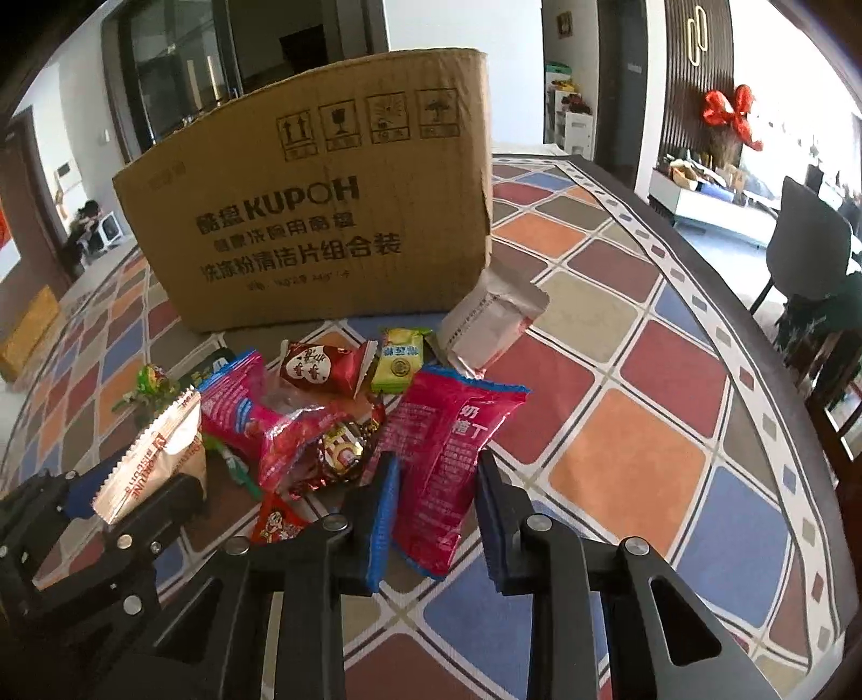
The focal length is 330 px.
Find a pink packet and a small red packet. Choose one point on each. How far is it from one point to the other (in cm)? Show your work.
Pink packet: pixel (447, 417), depth ≈ 11.4 cm
Small red packet: pixel (310, 365), depth ≈ 15.9 cm
Difference in the image plane ≈ 7.0 cm
Depth difference = 15.9 − 11.4 = 4.5 cm
Straight-line distance = √(difference in the image plane² + depth difference²) = √(7.0² + 4.5²) = 8.3 cm
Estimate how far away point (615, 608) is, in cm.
5.5
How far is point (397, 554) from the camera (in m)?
0.115
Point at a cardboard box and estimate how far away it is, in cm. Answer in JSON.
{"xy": [333, 193], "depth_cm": 13.7}
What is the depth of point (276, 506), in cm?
12.1
